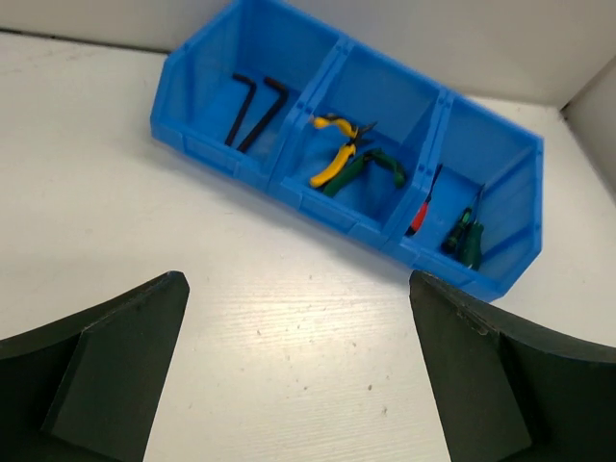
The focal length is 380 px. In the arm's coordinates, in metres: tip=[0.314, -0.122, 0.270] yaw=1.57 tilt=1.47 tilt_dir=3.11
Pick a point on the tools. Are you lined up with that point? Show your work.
Tools: at (332, 168)
Spot straight below the gripper: (229, 396)
Gap right in the picture: about 0.101 m
Gap up in the picture: about 0.283 m
Picture right, in the arm's axes = (cos(yaw), sin(yaw)) = (cos(1.57), sin(1.57)) = (0.001, 1.000)
Picture up, in the arm's axes = (-sin(yaw), cos(yaw)) = (-1.000, 0.001)
Move = gap right * picture right + gap up * picture up = 0.101 * (0.001, 1.000) + 0.283 * (-1.000, 0.001) = (-0.283, 0.101) m
Target = tip + move = (0.314, -0.122) + (-0.283, 0.101) = (0.031, -0.021) m
Length of the move = sqrt((-0.283)^2 + 0.101^2) = 0.300 m
Lined up (within 0.02 m)? 0.300 >= 0.02, so no
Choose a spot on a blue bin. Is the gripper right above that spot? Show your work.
Blue bin: at (207, 144)
Spot straight below the gripper: (229, 396)
Gap right in the picture: about -0.060 m
Gap up in the picture: about 0.253 m
Picture right, in the arm's axes = (cos(yaw), sin(yaw)) = (cos(1.57), sin(1.57)) = (0.001, 1.000)
Picture up, in the arm's axes = (-sin(yaw), cos(yaw)) = (-1.000, 0.001)
Move = gap right * picture right + gap up * picture up = -0.060 * (0.001, 1.000) + 0.253 * (-1.000, 0.001) = (-0.253, -0.060) m
Target = tip + move = (0.314, -0.122) + (-0.253, -0.060) = (0.061, -0.182) m
Length of the move = sqrt((-0.253)^2 + (-0.060)^2) = 0.260 m
Lined up (within 0.02 m)? 0.260 >= 0.02, so no
